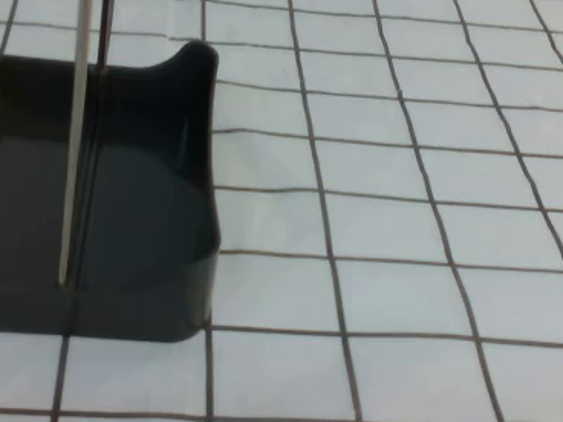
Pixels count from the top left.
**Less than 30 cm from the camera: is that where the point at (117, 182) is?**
No.

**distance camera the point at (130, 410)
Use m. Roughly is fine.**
Approx. 0.29 m.

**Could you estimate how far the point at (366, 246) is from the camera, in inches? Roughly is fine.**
Approx. 15 in.

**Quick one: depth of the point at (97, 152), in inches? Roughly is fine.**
Approx. 16 in.

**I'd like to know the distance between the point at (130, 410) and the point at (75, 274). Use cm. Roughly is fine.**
Approx. 7 cm.

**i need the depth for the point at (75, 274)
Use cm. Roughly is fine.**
Approx. 34 cm.

